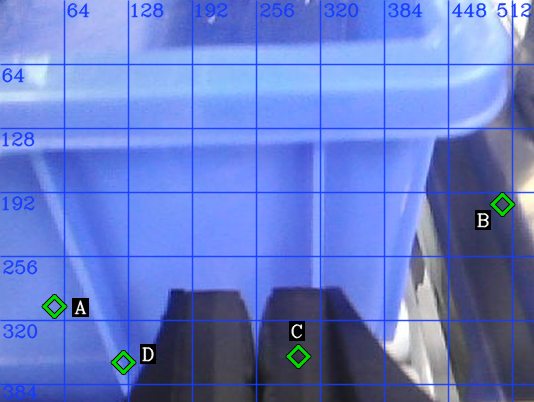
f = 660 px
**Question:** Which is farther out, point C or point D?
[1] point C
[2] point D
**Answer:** 2

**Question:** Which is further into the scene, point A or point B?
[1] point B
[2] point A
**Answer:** 1

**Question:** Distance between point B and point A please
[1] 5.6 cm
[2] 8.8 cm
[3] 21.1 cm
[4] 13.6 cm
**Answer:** 3

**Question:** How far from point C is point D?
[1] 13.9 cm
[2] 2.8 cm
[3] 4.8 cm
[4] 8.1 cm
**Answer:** 1

